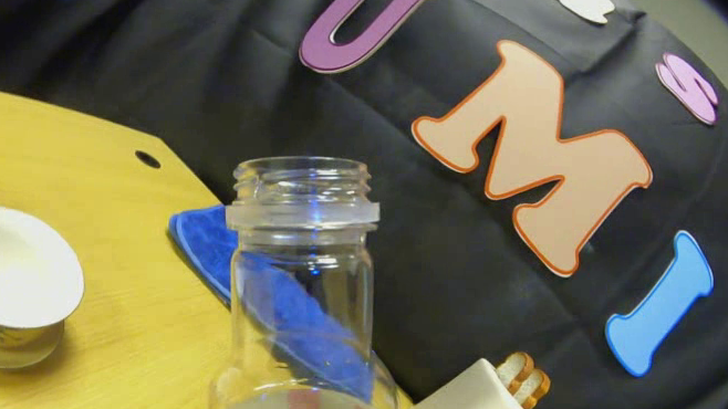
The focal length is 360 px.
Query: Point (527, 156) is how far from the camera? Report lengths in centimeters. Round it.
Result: 52
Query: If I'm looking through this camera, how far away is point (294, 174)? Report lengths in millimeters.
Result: 89
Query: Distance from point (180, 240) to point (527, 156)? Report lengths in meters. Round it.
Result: 0.51
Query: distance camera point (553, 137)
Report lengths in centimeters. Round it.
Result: 52
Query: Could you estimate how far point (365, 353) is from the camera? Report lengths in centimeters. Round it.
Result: 9
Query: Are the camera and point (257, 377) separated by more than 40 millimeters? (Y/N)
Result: Y
